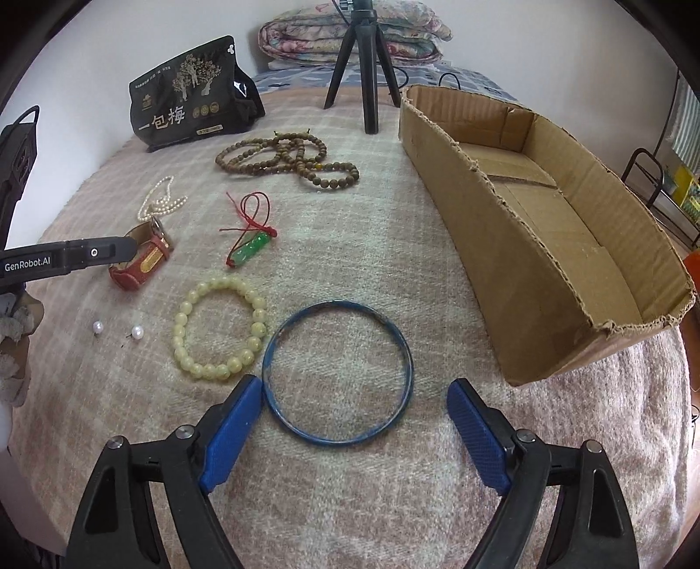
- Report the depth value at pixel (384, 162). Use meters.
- Roughly 0.212 meters.
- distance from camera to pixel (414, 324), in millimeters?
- Roughly 130 millimeters.
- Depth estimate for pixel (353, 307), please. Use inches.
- Roughly 5.3 inches.
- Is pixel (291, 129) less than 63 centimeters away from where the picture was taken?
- Yes.
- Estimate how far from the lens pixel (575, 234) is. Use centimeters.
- Roughly 15.9 centimeters.
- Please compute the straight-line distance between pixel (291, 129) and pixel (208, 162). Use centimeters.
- Roughly 10.7 centimeters.
